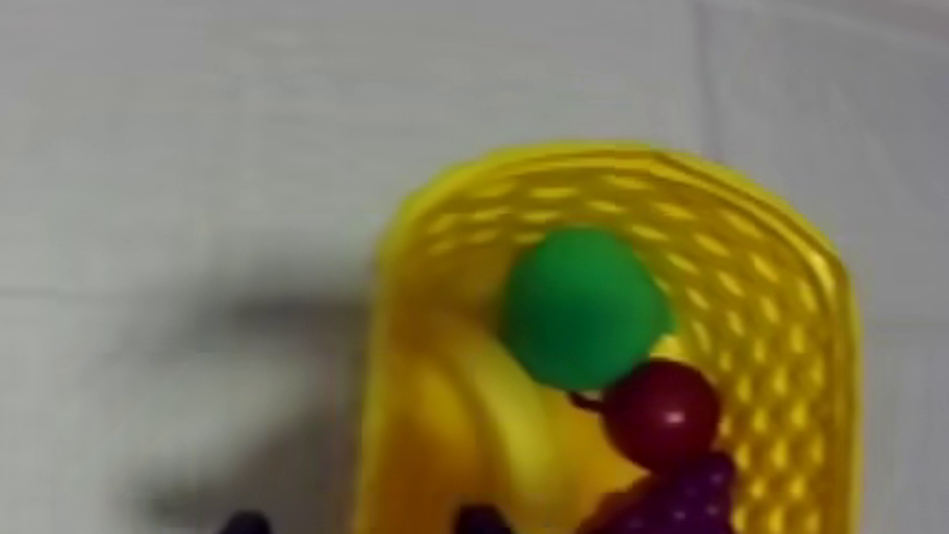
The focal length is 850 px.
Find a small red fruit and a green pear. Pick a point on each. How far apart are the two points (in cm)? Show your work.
Small red fruit: pixel (664, 413), depth: about 32.2 cm
Green pear: pixel (579, 306), depth: about 31.1 cm
Offset across the image: about 5.6 cm
Depth offset = 32.2 - 31.1 = 1.1 cm
Distance = sqrt(offset across the image^2 + depth offset^2) = sqrt(5.6^2 + 1.1^2) = 5.7 cm
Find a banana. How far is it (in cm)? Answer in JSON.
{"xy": [496, 419], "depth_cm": 32.8}
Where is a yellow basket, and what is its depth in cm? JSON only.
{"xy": [795, 284], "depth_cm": 29.7}
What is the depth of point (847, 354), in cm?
27.5
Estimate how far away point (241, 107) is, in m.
0.369
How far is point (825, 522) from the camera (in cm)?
27.7
